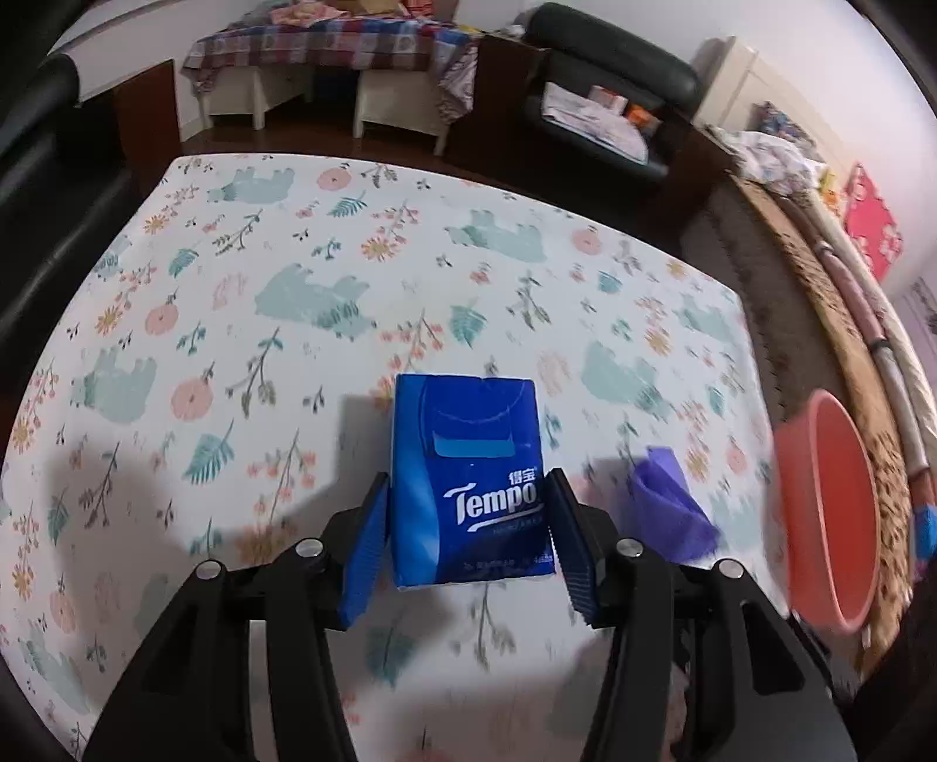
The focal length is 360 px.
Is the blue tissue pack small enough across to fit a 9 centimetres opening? Yes
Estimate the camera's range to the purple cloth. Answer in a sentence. The purple cloth lies at roughly 12.9 centimetres from the camera.
